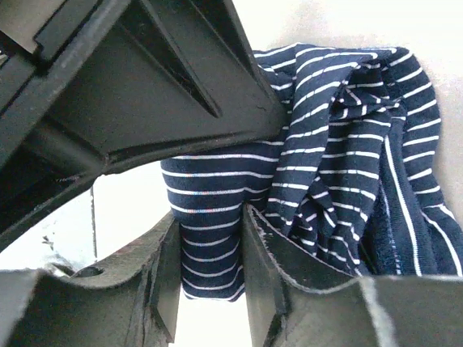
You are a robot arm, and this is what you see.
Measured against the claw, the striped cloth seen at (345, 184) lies right.
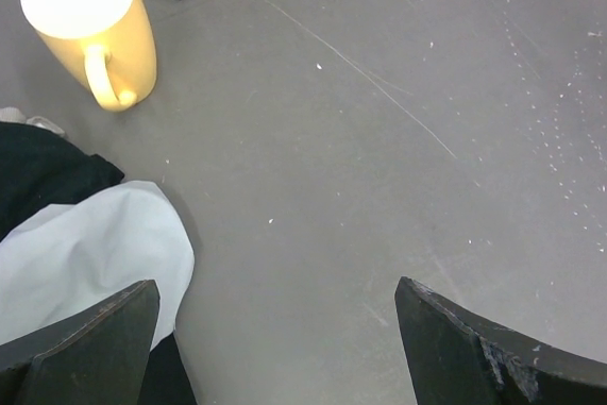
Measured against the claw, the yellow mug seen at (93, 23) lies left.
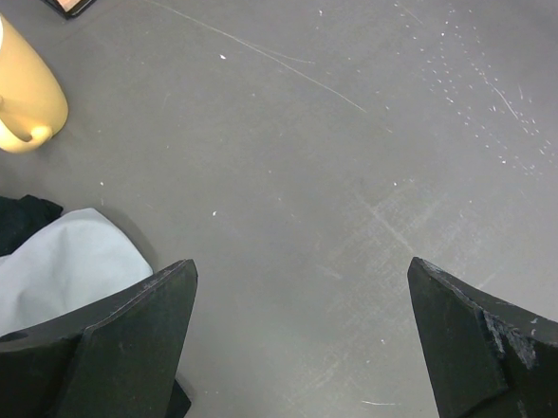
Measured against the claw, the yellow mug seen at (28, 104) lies left.
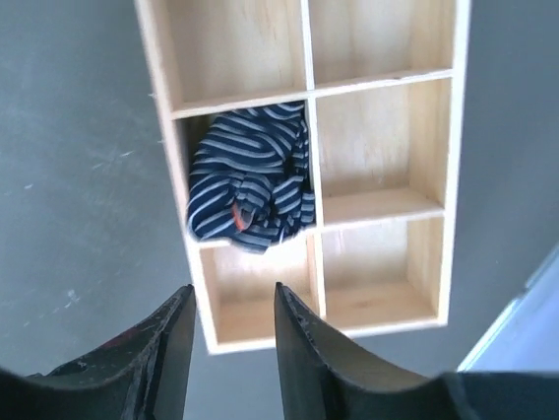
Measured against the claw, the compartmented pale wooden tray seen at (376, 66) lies right.
